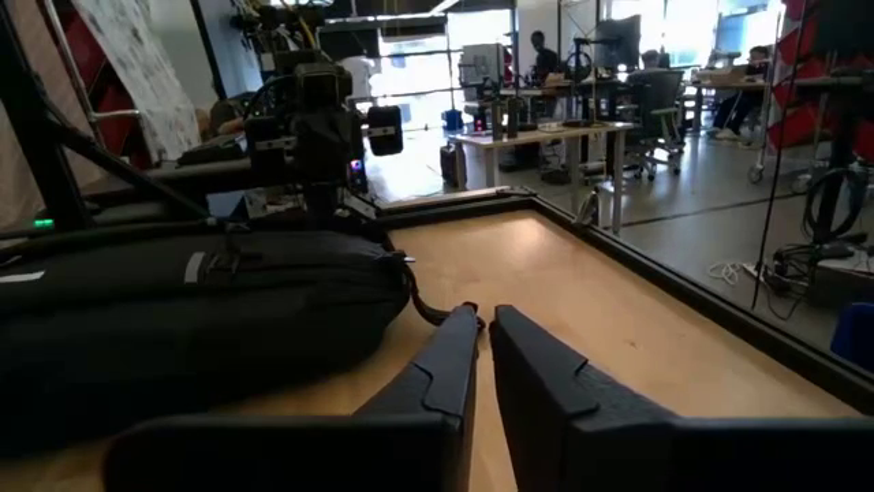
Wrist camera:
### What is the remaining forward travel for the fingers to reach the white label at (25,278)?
19.7 centimeters

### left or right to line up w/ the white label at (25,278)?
left

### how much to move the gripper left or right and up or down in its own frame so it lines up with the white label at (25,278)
left: 31.5 centimeters, down: 7.7 centimeters

